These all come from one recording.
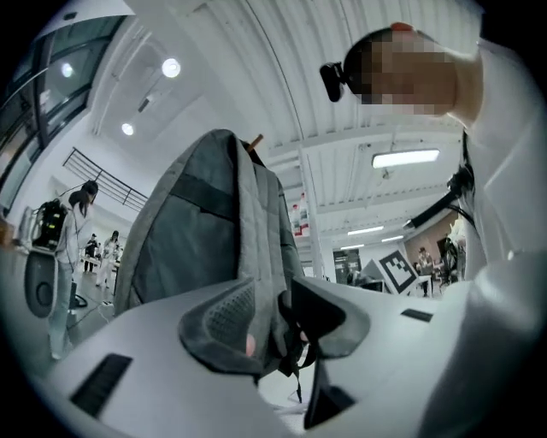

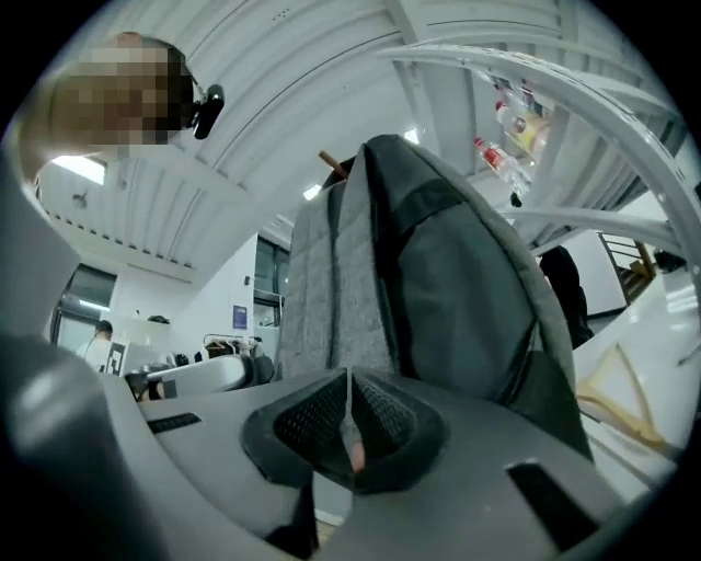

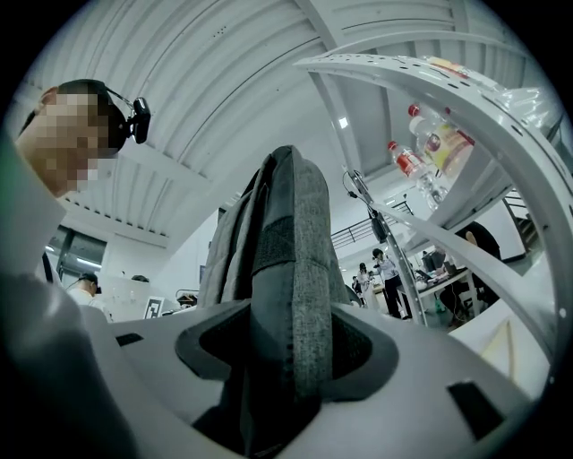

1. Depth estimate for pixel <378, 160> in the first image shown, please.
The depth is 1.30 meters.
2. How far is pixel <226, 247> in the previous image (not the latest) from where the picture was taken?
I'd estimate 1.87 meters.
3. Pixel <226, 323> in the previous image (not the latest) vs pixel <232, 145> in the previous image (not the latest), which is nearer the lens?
Pixel <232, 145> in the previous image (not the latest), I think.
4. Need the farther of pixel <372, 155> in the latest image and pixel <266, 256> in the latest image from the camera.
Pixel <372, 155> in the latest image is the more distant one.
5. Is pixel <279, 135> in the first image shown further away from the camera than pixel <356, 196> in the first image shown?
Nope.
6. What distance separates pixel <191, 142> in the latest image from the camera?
1.10 meters, roughly.
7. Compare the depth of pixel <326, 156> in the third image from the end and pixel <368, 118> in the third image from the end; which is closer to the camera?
Pixel <368, 118> in the third image from the end is nearer the lens.
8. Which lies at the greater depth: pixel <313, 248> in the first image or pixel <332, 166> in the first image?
Pixel <332, 166> in the first image is the farther one.
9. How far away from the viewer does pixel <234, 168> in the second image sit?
Roughly 1.15 meters from the viewpoint.
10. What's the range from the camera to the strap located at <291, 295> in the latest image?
Its depth is about 0.08 meters.
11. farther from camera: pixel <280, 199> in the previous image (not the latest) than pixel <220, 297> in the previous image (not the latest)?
Nope.
